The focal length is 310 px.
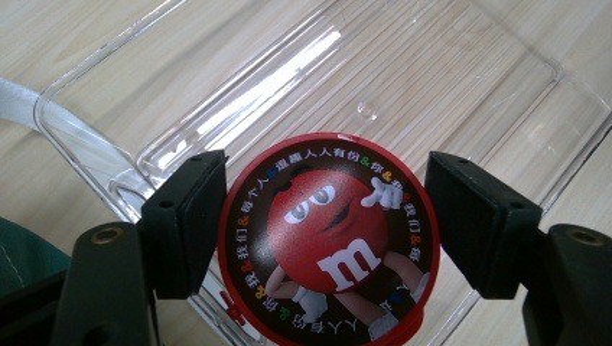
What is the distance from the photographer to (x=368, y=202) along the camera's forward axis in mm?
79

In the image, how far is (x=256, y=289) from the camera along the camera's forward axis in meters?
0.073

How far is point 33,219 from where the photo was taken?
175 mm

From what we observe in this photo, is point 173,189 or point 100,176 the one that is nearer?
point 173,189

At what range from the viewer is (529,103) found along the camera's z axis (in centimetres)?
21.3

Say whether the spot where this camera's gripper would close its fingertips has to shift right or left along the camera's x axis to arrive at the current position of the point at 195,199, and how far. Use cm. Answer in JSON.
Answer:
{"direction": "left", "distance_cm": 3.7}

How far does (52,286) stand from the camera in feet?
0.208

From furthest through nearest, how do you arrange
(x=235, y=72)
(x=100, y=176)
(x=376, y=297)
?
1. (x=235, y=72)
2. (x=100, y=176)
3. (x=376, y=297)

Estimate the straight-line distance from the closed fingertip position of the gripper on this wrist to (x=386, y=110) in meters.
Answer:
0.111

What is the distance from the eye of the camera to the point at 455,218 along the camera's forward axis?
8.6cm

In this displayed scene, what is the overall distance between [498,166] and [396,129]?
71 mm

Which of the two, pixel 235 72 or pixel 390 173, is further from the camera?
pixel 235 72

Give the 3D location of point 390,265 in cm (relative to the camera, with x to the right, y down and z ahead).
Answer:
(2.0, 2.2, 7.5)

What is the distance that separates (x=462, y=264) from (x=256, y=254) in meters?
0.054

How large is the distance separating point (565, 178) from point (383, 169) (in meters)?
0.192

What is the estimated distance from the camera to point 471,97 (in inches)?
8.30

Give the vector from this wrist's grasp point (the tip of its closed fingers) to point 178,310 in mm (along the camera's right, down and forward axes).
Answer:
(-79, 73, 58)

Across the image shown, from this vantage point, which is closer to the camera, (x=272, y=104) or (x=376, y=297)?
(x=376, y=297)

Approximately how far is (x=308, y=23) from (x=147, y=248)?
0.191 m

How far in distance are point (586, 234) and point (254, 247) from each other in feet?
0.242

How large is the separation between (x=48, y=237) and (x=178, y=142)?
0.286 feet

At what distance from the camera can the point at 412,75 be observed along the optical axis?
0.694 feet

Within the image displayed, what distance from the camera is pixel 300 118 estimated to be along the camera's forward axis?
19.9 cm

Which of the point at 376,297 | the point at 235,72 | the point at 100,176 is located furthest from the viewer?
the point at 235,72

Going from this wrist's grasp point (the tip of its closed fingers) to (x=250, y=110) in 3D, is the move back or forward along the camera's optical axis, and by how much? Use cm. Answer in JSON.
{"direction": "forward", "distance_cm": 8.7}

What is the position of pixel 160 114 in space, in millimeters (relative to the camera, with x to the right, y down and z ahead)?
(-90, -37, 194)

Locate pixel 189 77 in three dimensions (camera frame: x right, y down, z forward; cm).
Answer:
(-7.5, -6.2, 20.1)
